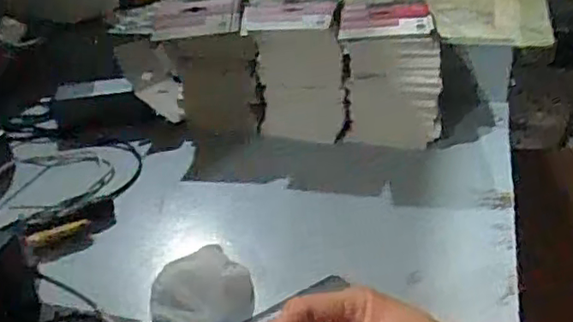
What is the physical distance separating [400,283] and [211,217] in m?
0.215

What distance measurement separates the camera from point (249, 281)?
0.555 m

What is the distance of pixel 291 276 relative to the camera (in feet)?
1.890

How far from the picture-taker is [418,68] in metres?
0.692

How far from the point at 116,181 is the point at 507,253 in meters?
0.434

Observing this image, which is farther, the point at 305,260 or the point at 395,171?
the point at 395,171

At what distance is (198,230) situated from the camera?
0.648 metres

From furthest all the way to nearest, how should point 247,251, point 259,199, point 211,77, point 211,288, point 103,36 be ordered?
point 103,36
point 211,77
point 259,199
point 247,251
point 211,288

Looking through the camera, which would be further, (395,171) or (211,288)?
(395,171)

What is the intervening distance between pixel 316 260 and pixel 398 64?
0.809ft

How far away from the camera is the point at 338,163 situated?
0.769 metres

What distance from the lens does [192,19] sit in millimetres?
769

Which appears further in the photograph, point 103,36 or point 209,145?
point 103,36

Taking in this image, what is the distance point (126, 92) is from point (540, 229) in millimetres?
654

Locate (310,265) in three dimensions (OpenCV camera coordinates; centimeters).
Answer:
(2.3, 10.0, 58.9)

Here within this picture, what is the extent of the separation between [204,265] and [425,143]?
319 mm

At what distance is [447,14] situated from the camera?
0.894 metres

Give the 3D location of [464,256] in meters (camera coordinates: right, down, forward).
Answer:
(0.167, 0.090, 0.583)

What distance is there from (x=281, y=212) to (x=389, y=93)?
191mm

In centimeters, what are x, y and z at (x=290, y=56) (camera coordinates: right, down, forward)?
(0.5, -12.4, 73.4)

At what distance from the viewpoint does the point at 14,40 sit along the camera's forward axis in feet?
2.832

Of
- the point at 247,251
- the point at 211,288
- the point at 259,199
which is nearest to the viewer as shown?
the point at 211,288

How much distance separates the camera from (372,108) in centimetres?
73.1
